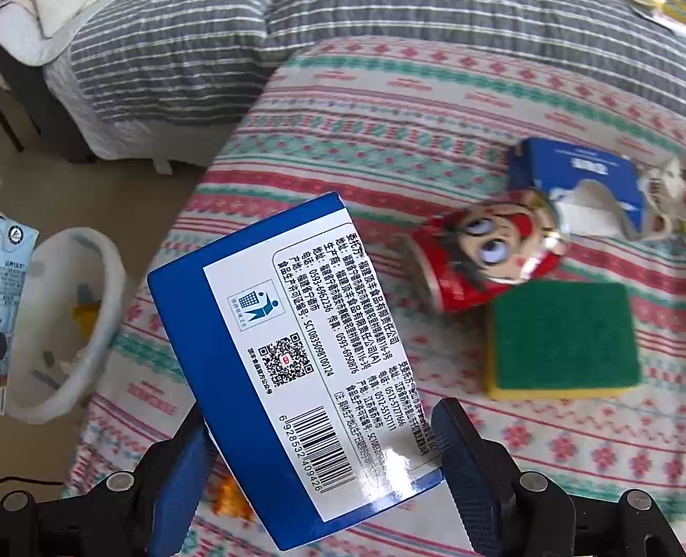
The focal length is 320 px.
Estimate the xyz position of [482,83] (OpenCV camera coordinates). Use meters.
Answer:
(0.127, -0.177, 0.288)

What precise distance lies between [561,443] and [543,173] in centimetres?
16.7

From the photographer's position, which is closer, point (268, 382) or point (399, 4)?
point (268, 382)

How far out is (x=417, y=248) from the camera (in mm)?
174

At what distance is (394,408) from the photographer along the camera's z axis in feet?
0.291

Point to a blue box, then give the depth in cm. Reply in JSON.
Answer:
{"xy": [296, 366], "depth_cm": 8.2}

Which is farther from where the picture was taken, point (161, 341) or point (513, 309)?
point (161, 341)

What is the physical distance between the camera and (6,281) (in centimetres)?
14.4

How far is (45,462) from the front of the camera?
454 millimetres

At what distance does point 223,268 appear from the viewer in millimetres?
80

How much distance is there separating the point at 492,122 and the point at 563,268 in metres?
0.136

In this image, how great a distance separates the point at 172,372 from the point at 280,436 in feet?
0.490

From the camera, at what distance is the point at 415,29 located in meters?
0.333

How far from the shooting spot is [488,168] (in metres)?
0.247

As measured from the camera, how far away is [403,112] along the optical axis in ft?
0.927

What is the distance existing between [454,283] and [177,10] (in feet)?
1.758

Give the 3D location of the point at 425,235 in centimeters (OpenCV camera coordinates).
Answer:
(4.0, -2.1, 17.8)
